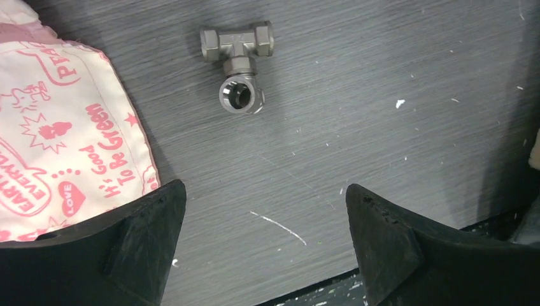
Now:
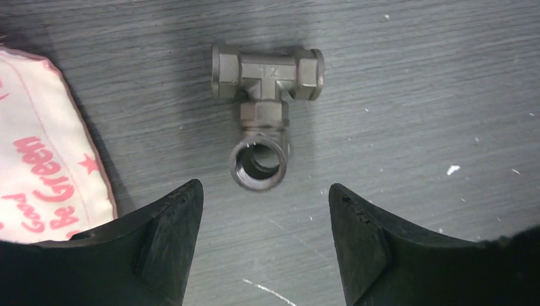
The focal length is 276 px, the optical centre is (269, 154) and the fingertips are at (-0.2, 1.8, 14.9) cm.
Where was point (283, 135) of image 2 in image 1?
[253, 78]
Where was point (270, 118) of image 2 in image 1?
[242, 67]
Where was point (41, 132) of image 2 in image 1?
[101, 100]
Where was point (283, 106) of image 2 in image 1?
[251, 60]
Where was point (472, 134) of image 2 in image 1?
[407, 72]
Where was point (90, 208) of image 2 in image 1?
[133, 153]
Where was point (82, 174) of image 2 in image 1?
[127, 127]
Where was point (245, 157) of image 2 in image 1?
[230, 94]
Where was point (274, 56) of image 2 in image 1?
[240, 29]
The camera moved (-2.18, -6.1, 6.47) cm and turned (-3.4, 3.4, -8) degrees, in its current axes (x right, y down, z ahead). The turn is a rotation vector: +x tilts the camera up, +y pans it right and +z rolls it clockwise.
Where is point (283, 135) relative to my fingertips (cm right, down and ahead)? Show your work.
Match in image 1: (253, 78)
Lens distortion: small
Without the rotation = (253, 78) rotated by (3.4, -3.4, 8) degrees = (248, 57)
Parallax in y = 57 - 135 = -78 px
Pixels from centre = 57 - 154 = -97 px
Depth = (focal length × move down - pixels from centre × move ahead) / parallax = (276 × (-6.1) - (-97) × 6.47) / (-78) = (-1683.6 - (-627.59)) / (-78) = -1056.01 / (-78) = 13.5 cm
Right of the camera = (x - centre x) × depth / focal length = (283 - 269) × 13.5 / 276 = 0.7 cm
Down from the camera = (y - centre y) × depth / focal length = (135 - 154) × 13.5 / 276 = -0.9 cm
From the fingertips = (right, down, depth) - fingertips = (0.7, -0.9, 13.5) - (-0.2, 1.8, 14.9) = (0.9, -2.7, -1.4) cm
Would the fingertips close on that exact spot? no
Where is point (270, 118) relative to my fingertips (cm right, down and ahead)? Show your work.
Match in image 1: (242, 67)
Lens distortion: small
Without the rotation = (242, 67) rotated by (3.4, -3.4, 8) degrees = (239, 44)
Parallax in y = 44 - 118 = -74 px
Pixels from centre = 44 - 154 = -110 px
Depth = (focal length × move down - pixels from centre × move ahead) / parallax = (276 × (-6.1) - (-110) × 6.47) / (-74) = (-1683.6 - (-711.7)) / (-74) = -971.9 / (-74) = 13.1 cm
Right of the camera = (x - centre x) × depth / focal length = (270 - 269) × 13.1 / 276 = 0.0 cm
Down from the camera = (y - centre y) × depth / focal length = (118 - 154) × 13.1 / 276 = -1.7 cm
From the fingertips = (right, down, depth) - fingertips = (0.0, -1.7, 13.1) - (-0.2, 1.8, 14.9) = (0.2, -3.5, -1.8) cm
Would the fingertips close on that exact spot? no
